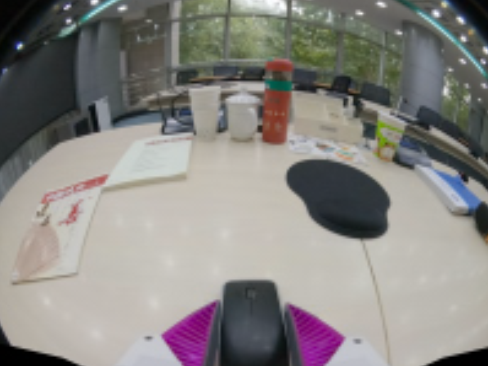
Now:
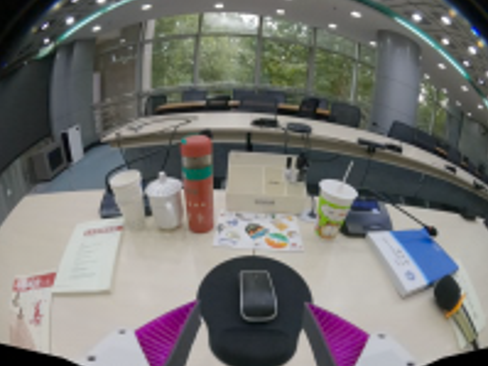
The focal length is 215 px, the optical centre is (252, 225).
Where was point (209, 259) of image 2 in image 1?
[289, 158]
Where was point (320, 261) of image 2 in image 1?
[384, 174]
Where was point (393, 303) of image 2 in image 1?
[445, 216]
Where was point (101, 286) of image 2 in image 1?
[176, 171]
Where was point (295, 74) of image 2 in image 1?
[322, 59]
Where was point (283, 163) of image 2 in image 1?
[340, 103]
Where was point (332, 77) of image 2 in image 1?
[359, 63]
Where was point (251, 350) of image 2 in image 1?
[352, 215]
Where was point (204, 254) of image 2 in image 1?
[283, 155]
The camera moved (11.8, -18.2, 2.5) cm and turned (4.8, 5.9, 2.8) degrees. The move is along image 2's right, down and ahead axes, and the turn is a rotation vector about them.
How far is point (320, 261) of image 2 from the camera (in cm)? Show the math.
Same point in image 1: (384, 174)
Lens distortion: too large to triangulate
Estimated depth: about 46.1 cm
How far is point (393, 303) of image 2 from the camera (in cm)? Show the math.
Same point in image 1: (445, 216)
Lens distortion: too large to triangulate
Estimated depth: about 36.5 cm
